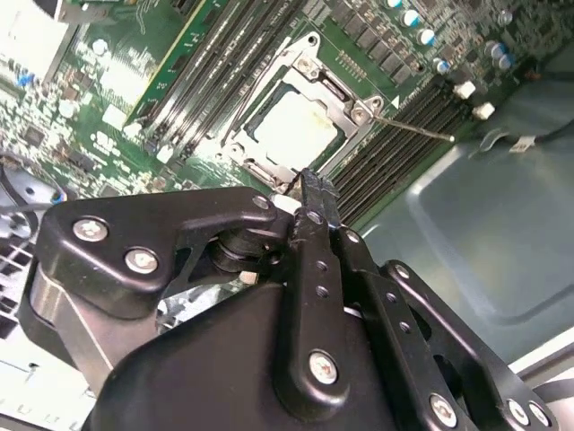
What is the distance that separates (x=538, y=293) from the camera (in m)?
0.149

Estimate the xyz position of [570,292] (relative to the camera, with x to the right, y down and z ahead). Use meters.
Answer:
(0.112, 0.031, 0.138)

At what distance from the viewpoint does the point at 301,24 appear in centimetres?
20.3

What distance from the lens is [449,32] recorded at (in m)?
0.207

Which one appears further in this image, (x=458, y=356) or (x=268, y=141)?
(x=268, y=141)

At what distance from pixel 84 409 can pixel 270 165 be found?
221 mm

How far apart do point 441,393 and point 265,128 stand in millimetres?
186

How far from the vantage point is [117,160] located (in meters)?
0.243

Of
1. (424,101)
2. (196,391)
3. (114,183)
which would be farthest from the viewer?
(114,183)

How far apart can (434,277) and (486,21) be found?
0.151 meters

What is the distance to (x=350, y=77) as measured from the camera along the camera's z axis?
0.218 m

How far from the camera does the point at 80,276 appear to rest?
65 millimetres

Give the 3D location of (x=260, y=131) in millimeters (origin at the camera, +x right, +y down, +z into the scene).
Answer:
(-16, -52, 227)

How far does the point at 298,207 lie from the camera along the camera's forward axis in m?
0.125

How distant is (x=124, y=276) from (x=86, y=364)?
0.058ft

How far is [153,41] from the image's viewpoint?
0.206m

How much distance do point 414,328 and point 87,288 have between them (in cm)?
7.2

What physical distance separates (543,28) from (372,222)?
0.516 feet

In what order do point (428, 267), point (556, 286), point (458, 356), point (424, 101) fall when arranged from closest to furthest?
point (458, 356)
point (556, 286)
point (428, 267)
point (424, 101)

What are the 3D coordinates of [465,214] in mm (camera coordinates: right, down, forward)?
(106, 0, 208)

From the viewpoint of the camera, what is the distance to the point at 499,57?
20.9cm

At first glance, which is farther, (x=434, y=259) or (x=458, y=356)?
(x=434, y=259)
